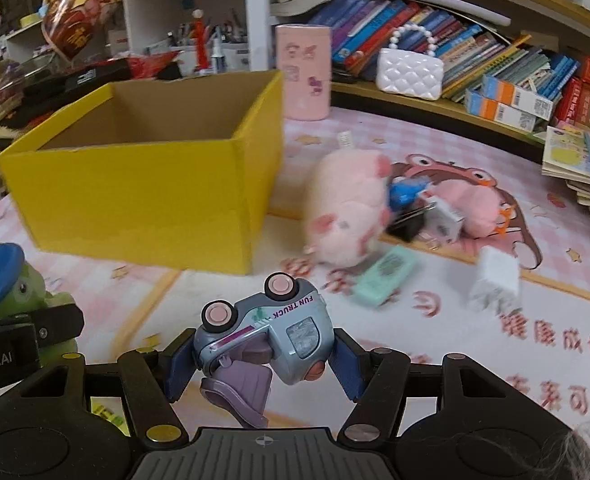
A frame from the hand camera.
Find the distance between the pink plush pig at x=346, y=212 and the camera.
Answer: 25.8 centimetres
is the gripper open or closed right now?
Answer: partly open, around a toy
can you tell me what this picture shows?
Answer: a robot gripper is holding a small toy over a table with a patterned cover, with a yellow box, plush toys and a shelf of books behind it.
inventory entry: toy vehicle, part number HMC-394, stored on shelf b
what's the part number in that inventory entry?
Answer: HMC-394
